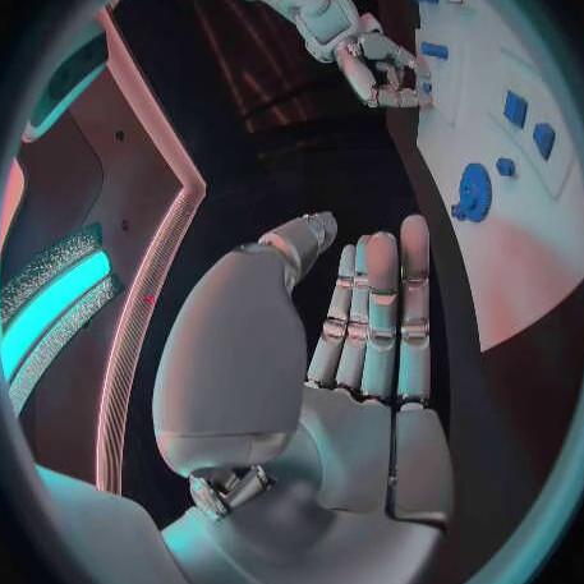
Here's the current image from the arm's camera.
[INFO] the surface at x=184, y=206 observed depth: 136.1 cm
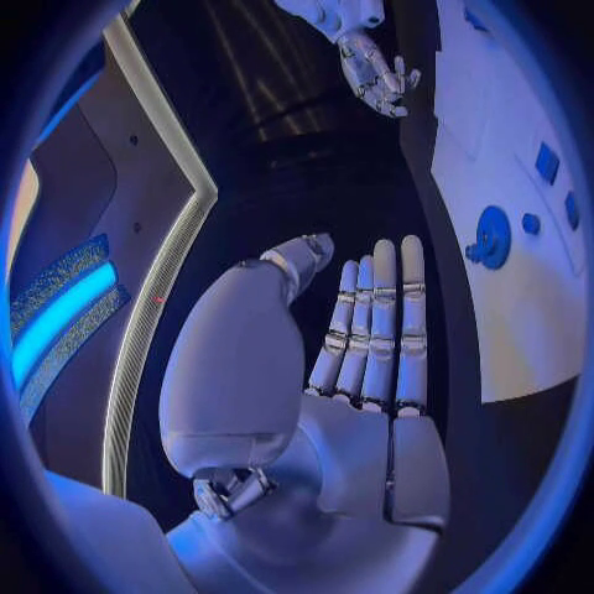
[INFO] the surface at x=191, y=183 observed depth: 126.8 cm
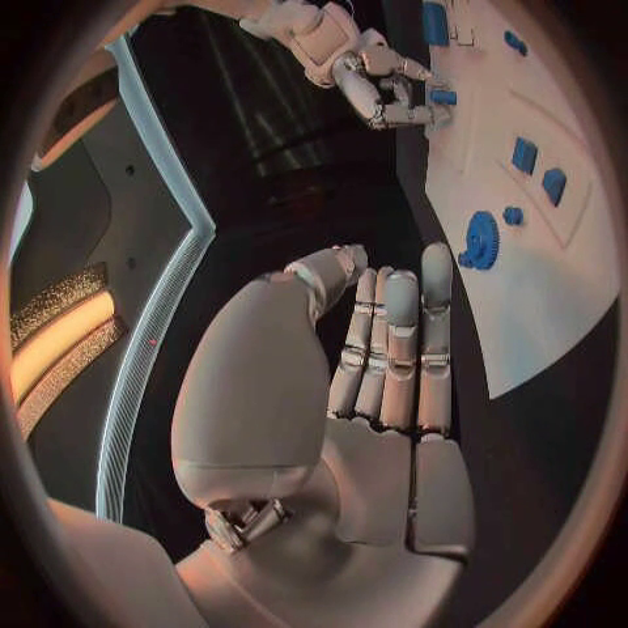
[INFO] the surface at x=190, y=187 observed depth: 128.7 cm
